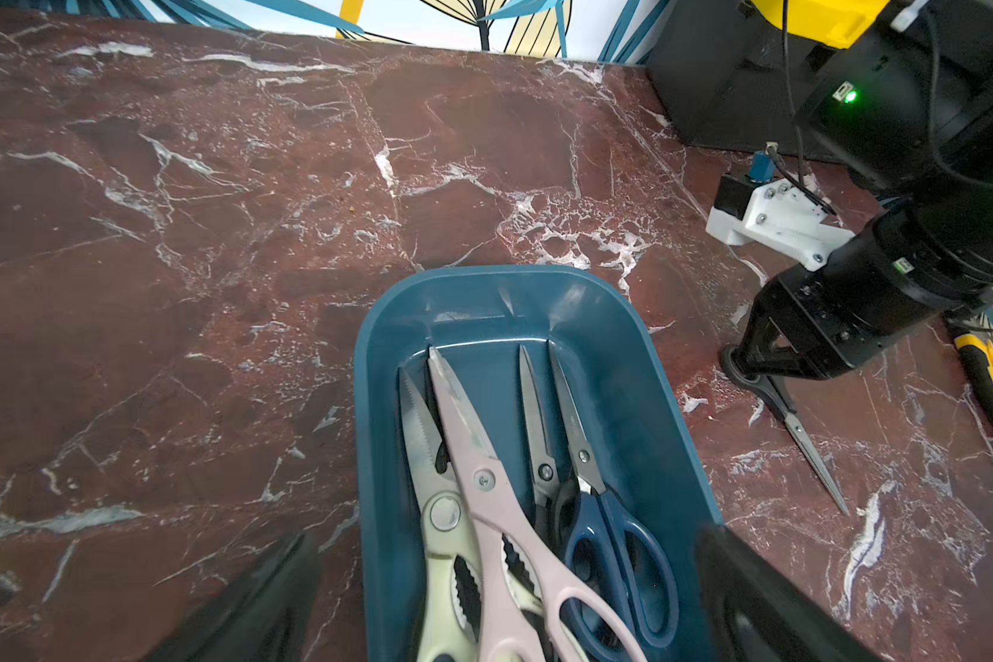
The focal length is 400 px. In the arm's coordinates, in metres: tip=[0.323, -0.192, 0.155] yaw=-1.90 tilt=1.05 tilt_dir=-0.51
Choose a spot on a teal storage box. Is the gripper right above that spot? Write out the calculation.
Teal storage box: at (369, 395)
Going straight down, the gripper lands at: (431, 560)
Gap right in the picture ≈ -0.041 m
Gap up in the picture ≈ 0.060 m
Picture right, in the arm's axes = (cos(yaw), sin(yaw)) = (cos(-1.90), sin(-1.90)) = (-0.323, -0.946)
Picture up, in the arm's axes = (-sin(yaw), cos(yaw)) = (0.946, -0.323)
Move = gap right × picture right + gap up × picture up = -0.041 × (-0.323, -0.946) + 0.060 × (0.946, -0.323) = (0.070, 0.019) m
Goal = tip + move = (0.323, -0.192) + (0.070, 0.019) = (0.393, -0.173) m
Distance to move = √(0.070² + 0.019²) = 0.073 m
Lined up (within 0.02 m)? 0.073 ≥ 0.02, so no
